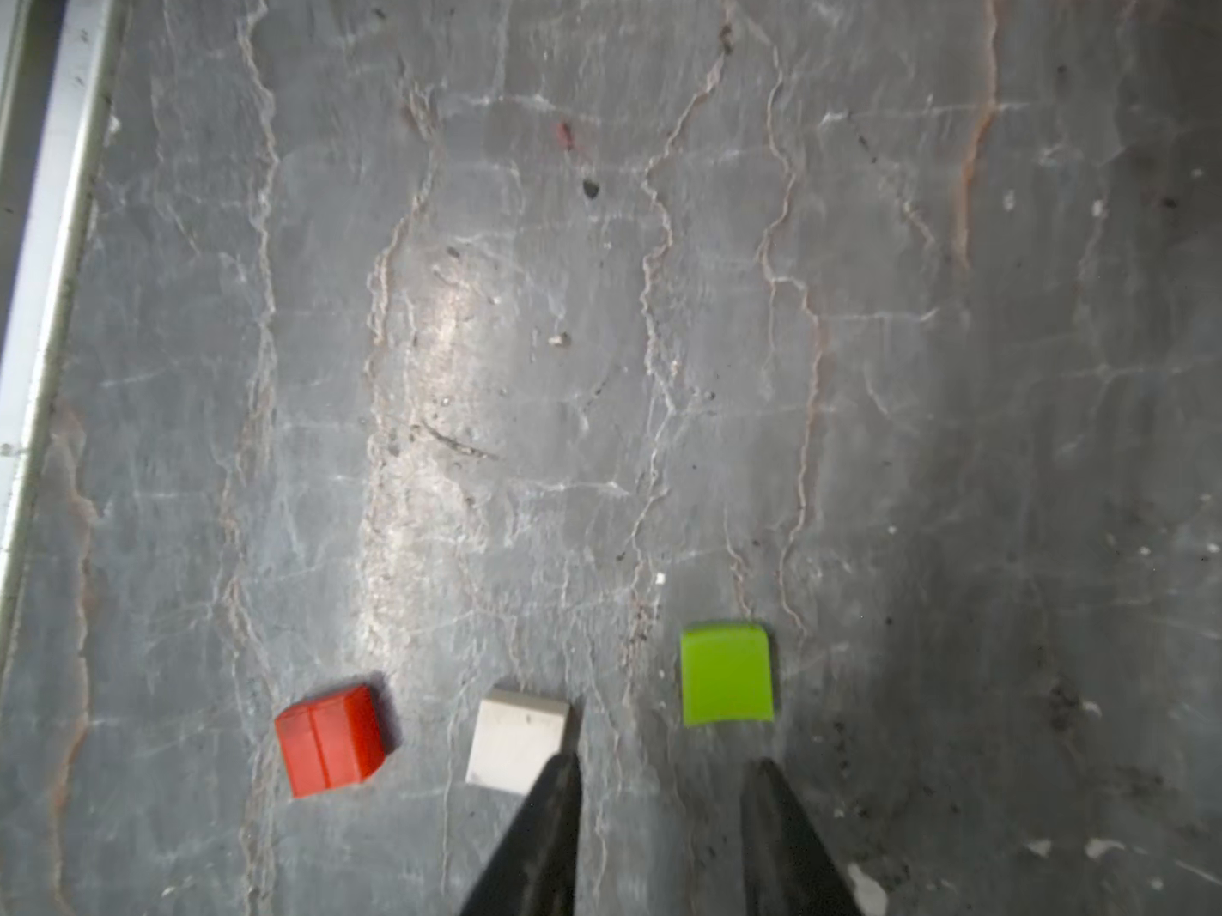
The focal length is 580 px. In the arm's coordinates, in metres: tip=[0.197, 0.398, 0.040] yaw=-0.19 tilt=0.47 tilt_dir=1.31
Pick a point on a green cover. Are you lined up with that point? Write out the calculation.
Green cover: at (727, 673)
Spot straight below the gripper: (671, 709)
Gap right in the picture: about 0.011 m
Gap up in the picture: about 0.010 m
Picture right, in the arm's axes = (cos(yaw), sin(yaw)) = (cos(-0.19), sin(-0.19)) = (0.982, -0.189)
Picture up, in the arm's axes = (-sin(yaw), cos(yaw)) = (0.189, 0.982)
Move = gap right * picture right + gap up * picture up = 0.011 * (0.982, -0.189) + 0.010 * (0.189, 0.982) = (0.013, 0.008) m
New position = tip + move = (0.197, 0.398) + (0.013, 0.008) = (0.210, 0.406) m
Length of the move = sqrt(0.013^2 + 0.008^2) = 0.015 m
Lined up (within 0.02 m)? 0.015 < 0.02, so yes
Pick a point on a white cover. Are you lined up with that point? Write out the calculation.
White cover: at (519, 737)
Spot straight below the gripper: (671, 709)
Gap right in the picture: about -0.031 m
Gap up in the picture: about -0.002 m
Picture right, in the arm's axes = (cos(yaw), sin(yaw)) = (cos(-0.19), sin(-0.19)) = (0.982, -0.189)
Picture up, in the arm's axes = (-sin(yaw), cos(yaw)) = (0.189, 0.982)
Move = gap right * picture right + gap up * picture up = -0.031 * (0.982, -0.189) + (-0.002) * (0.189, 0.982) = (-0.031, 0.004) m
New position = tip + move = (0.197, 0.398) + (-0.031, 0.004) = (0.166, 0.402) m
Length of the move = sqrt((-0.031)^2 + 0.004^2) = 0.031 m
Lined up (within 0.02 m)? 0.031 >= 0.02, so no
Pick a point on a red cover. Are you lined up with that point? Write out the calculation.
Red cover: at (329, 740)
Spot straight below the gripper: (671, 709)
Gap right in the picture: about -0.070 m
Gap up in the picture: about -0.003 m
Picture right, in the arm's axes = (cos(yaw), sin(yaw)) = (cos(-0.19), sin(-0.19)) = (0.982, -0.189)
Picture up, in the arm's axes = (-sin(yaw), cos(yaw)) = (0.189, 0.982)
Move = gap right * picture right + gap up * picture up = -0.070 * (0.982, -0.189) + (-0.003) * (0.189, 0.982) = (-0.069, 0.010) m
New position = tip + move = (0.197, 0.398) + (-0.069, 0.010) = (0.128, 0.408) m
Length of the move = sqrt((-0.069)^2 + 0.010^2) = 0.070 m
Lined up (within 0.02 m)? 0.070 >= 0.02, so no
